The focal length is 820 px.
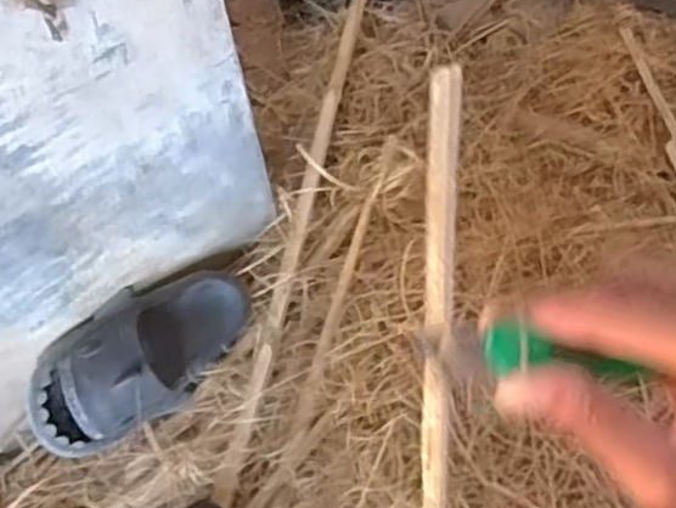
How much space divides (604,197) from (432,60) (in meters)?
0.363

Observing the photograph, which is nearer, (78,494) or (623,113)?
(78,494)

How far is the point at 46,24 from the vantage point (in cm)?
69.2

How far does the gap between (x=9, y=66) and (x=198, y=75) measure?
219 millimetres

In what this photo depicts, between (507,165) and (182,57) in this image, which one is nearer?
(182,57)

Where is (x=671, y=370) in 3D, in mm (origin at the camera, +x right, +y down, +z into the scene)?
(113, 39, 277)

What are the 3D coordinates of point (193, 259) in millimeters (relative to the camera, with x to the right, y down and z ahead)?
(-181, 5, 1038)

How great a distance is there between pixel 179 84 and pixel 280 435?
16.04 inches

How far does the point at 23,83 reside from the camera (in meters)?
0.714

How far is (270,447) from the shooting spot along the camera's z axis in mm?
942

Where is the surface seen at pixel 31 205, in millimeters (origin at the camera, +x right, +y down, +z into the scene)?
(-299, -48, 807)

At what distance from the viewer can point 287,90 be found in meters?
1.285

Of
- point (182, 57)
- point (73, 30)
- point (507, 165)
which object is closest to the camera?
point (73, 30)

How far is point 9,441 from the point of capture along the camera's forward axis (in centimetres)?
98.0

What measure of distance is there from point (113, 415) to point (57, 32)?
424 millimetres

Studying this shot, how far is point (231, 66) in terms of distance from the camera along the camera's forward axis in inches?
35.05

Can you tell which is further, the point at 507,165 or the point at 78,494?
the point at 507,165

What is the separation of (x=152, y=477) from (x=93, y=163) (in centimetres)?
36.9

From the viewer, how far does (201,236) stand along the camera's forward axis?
1021 mm

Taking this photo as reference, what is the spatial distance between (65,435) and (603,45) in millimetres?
874

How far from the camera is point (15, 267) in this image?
88.3 centimetres

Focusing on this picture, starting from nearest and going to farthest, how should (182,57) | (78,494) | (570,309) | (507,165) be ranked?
(570,309), (182,57), (78,494), (507,165)

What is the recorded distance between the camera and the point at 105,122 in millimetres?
803
